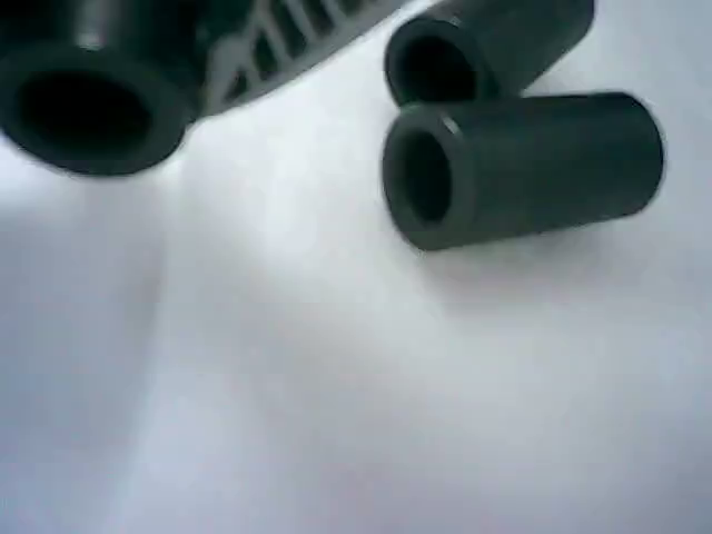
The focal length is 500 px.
The distance from the camera to the surface at (104,194) comes out to 0.151 meters.
The distance from the camera to the surface at (439,275) comes out to 0.157 meters.
The straight-line distance between the surface at (104,194) and the surface at (439,275) is 0.104 meters.
